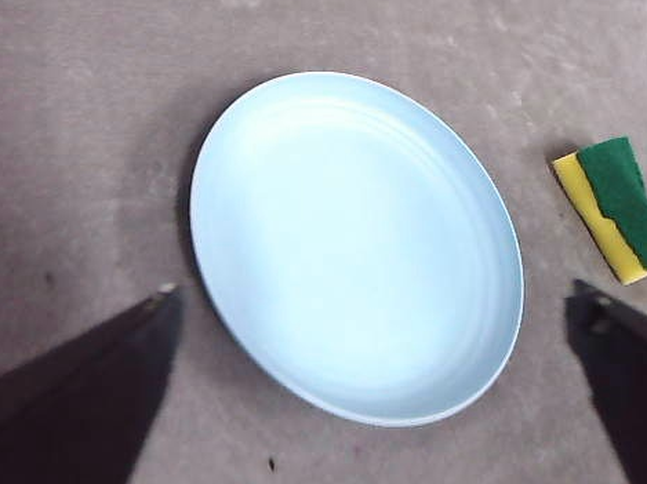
Would a gripper entering from the left border of the photo reach the sponge at pixel (638, 237) sooner than one entering from the right border?
no

Was the camera aimed too far left to have the sponge at pixel (638, 237) centred?
yes

